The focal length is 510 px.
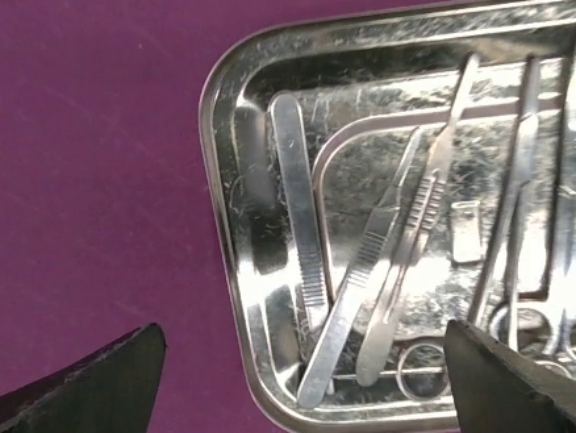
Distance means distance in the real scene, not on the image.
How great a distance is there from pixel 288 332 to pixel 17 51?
5.83 inches

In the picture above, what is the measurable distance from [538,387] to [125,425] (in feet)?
0.296

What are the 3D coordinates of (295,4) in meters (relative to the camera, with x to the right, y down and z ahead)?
(0.003, -0.074, 0.184)

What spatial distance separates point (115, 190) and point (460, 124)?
0.135 meters

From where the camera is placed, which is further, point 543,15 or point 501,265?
point 501,265

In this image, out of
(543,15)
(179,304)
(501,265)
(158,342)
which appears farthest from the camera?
(179,304)

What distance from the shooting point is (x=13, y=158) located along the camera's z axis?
8.30 inches

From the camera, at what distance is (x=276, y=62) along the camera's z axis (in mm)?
188

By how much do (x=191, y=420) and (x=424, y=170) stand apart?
14.9 cm

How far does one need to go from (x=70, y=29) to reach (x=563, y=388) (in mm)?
195

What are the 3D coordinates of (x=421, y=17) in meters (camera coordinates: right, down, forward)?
(0.047, -0.069, 0.178)

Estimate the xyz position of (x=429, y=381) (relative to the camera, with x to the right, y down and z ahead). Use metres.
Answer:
(0.060, 0.070, 0.211)

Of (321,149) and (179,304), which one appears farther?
(179,304)

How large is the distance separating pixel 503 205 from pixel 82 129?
16.4cm

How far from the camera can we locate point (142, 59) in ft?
0.640

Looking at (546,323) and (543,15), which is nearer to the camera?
(543,15)

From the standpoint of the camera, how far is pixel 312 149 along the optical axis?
0.639 ft

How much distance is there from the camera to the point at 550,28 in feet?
0.571

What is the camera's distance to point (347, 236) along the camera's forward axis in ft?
0.660

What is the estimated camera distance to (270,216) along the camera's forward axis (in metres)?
0.203

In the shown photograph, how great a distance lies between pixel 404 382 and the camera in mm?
213

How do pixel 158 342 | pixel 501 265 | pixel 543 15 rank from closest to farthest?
pixel 158 342
pixel 543 15
pixel 501 265

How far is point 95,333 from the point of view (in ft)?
0.737
